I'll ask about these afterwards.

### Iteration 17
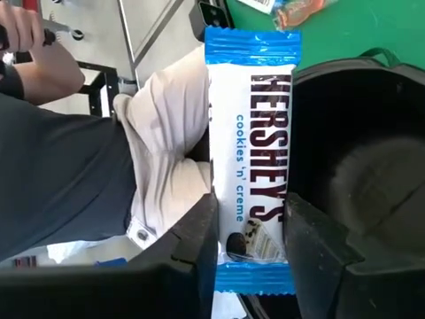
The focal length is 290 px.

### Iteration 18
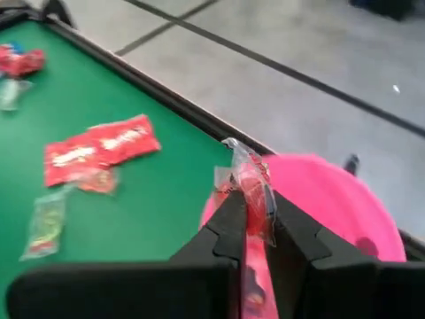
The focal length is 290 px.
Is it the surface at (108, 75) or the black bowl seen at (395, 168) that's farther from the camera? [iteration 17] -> surface at (108, 75)
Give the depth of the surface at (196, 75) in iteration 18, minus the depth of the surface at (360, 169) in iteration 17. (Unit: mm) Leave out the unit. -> 1544
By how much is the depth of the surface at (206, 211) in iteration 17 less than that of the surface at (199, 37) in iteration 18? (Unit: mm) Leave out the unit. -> 1963
